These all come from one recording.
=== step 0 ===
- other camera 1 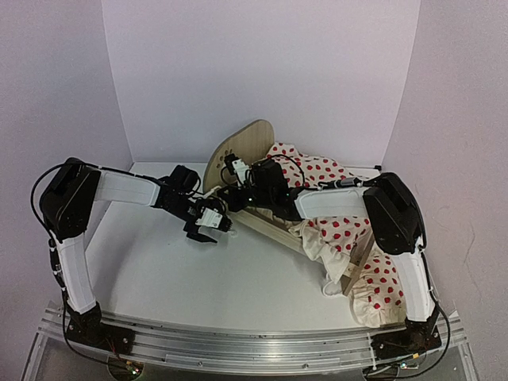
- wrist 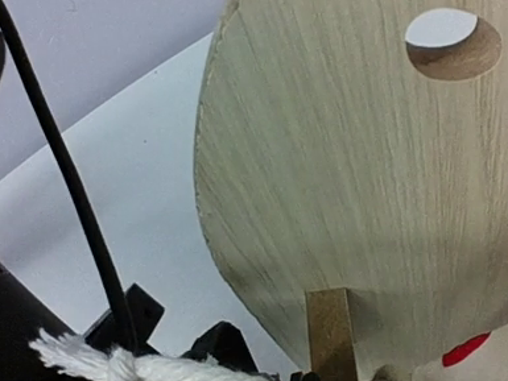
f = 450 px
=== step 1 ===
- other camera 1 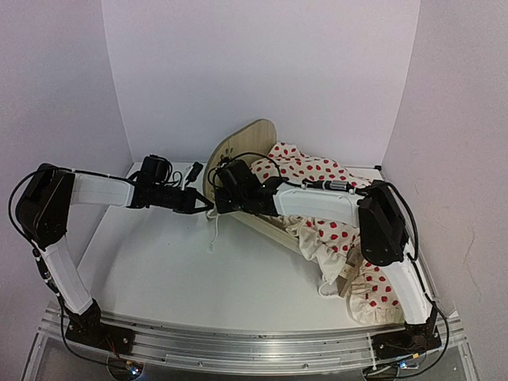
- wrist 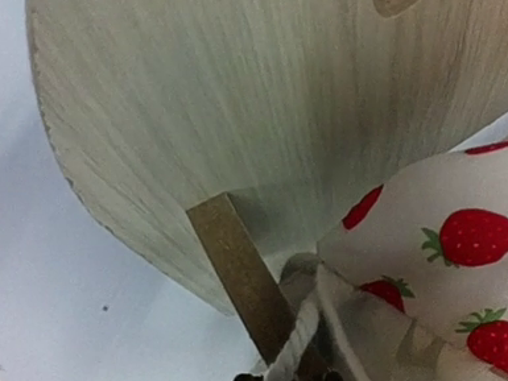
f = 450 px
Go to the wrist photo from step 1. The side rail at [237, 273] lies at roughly 11.1 cm from the camera.
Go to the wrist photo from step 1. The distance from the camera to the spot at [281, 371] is 9.3 cm.
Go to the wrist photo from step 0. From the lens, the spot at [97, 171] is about 43.3 cm away.
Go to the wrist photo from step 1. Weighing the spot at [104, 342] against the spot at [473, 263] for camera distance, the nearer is the spot at [473, 263].
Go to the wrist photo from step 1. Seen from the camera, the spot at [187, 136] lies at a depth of 9.4 cm.
